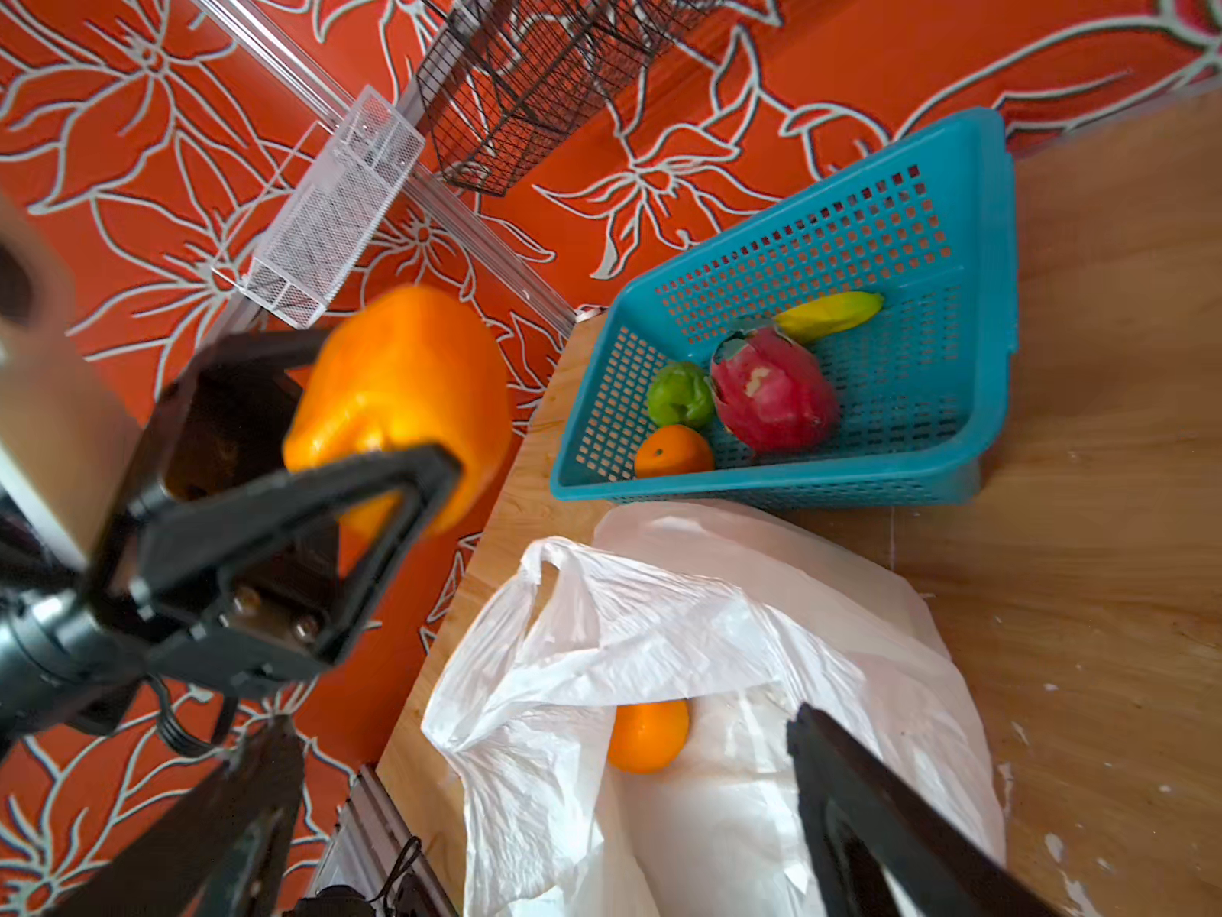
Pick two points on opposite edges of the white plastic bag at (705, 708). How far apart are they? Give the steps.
True size ≈ 27.5 cm
Edges: (425, 713), (972, 704)
Size in the image = √((972 − 425)² + (713 − 704)²) = 547 px
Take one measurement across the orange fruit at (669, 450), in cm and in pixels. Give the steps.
True size ≈ 6.8 cm
Edges: (636, 454), (709, 446)
Size in the image = √((709 − 636)² + (454 − 446)²) = 73 px
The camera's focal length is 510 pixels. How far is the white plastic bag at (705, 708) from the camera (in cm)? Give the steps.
Depth = focal length × true size ÷ size in the image = 510 × 27.5 ÷ 547 = 25.6 cm
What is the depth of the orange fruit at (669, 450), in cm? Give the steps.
Depth = focal length × true size ÷ size in the image = 510 × 6.8 ÷ 73 = 47.5 cm
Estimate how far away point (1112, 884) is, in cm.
21.8
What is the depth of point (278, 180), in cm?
69.4
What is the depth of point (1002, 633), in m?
0.28
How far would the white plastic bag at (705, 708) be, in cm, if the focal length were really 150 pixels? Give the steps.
Depth = focal length × true size ÷ size in the image = 150 × 27.5 ÷ 547 = 7.5 cm
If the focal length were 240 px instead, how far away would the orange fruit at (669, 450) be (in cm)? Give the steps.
Depth = focal length × true size ÷ size in the image = 240 × 6.8 ÷ 73 = 22.4 cm
